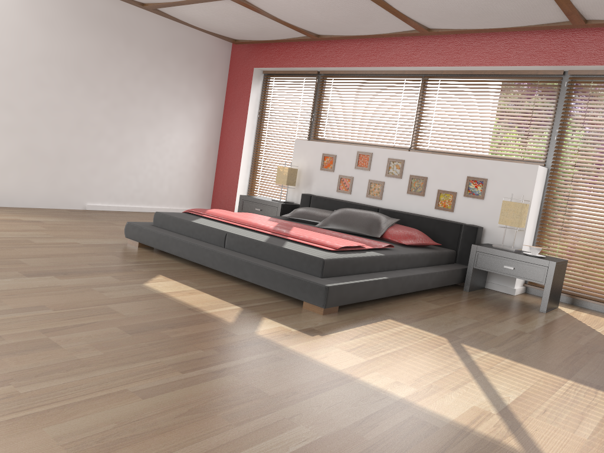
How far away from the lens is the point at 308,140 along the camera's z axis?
636 cm

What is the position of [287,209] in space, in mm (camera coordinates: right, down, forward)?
(-169, -204, 6123)

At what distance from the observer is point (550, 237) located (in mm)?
4887

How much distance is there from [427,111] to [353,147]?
2.94 feet

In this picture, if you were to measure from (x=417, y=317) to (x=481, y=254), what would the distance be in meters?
1.39

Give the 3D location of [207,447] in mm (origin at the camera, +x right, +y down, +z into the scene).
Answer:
(-280, 656, 1554)

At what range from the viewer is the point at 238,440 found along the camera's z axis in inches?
63.7

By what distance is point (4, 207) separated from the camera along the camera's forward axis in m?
5.44

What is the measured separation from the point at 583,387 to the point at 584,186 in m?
2.67

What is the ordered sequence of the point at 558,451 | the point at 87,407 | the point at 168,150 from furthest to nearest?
the point at 168,150 > the point at 558,451 > the point at 87,407

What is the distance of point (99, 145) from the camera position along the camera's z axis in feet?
20.1

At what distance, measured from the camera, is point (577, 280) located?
4.72 metres

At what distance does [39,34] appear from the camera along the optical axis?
541 cm

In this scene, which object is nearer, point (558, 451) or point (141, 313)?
point (558, 451)

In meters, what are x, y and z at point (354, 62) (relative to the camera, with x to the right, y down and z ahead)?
(0.61, -1.90, 6.06)

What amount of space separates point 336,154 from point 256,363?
4.13 meters

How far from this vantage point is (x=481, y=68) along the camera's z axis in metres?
5.19

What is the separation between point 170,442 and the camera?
1552 mm

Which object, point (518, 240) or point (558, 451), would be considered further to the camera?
point (518, 240)

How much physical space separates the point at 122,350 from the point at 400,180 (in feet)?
13.0

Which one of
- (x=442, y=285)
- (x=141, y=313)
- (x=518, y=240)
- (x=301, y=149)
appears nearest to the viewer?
(x=141, y=313)

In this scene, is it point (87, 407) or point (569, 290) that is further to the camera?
point (569, 290)

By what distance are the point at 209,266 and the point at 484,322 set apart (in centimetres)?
197
